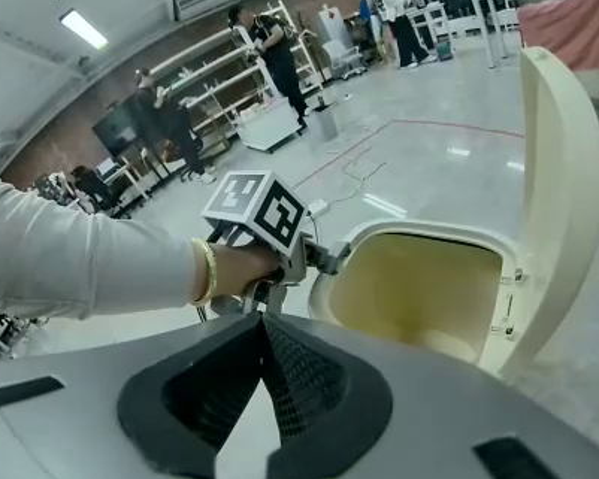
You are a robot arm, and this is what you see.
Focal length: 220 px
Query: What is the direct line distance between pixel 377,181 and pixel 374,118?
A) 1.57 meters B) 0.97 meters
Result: B)
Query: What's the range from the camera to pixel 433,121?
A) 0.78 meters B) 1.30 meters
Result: B)
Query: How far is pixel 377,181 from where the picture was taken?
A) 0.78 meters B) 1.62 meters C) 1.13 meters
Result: C)
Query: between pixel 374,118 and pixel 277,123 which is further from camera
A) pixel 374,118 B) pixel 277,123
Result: B)
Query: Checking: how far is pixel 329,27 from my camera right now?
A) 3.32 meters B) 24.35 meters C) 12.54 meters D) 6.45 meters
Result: A)
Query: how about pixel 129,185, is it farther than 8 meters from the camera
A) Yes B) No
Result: B)
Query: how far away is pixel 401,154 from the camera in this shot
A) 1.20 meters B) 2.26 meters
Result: A)
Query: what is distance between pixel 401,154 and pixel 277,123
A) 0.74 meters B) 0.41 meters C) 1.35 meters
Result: C)
